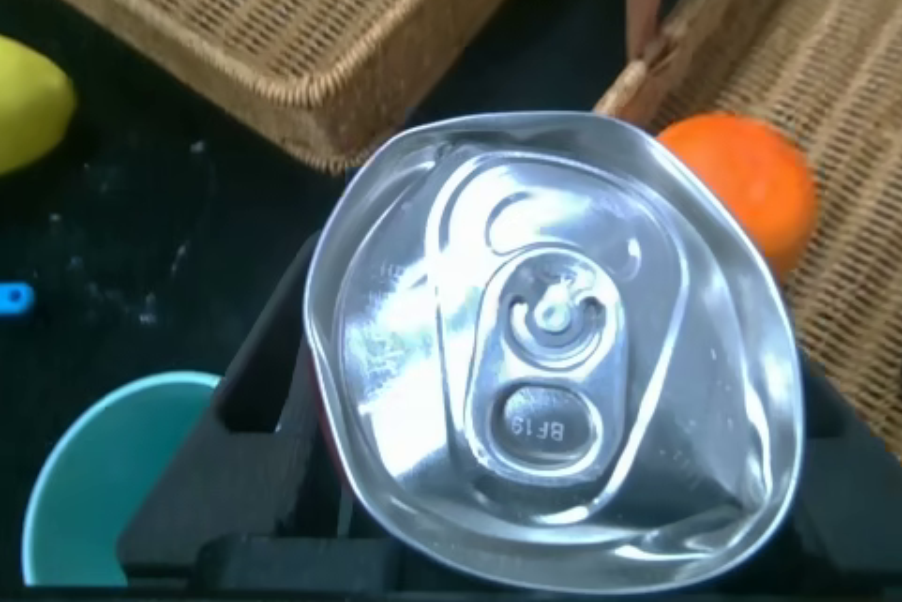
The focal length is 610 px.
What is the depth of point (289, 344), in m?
0.098
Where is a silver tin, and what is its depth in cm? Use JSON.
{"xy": [550, 336], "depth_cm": 8.1}
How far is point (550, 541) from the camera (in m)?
0.074
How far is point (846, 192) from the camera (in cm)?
27.5
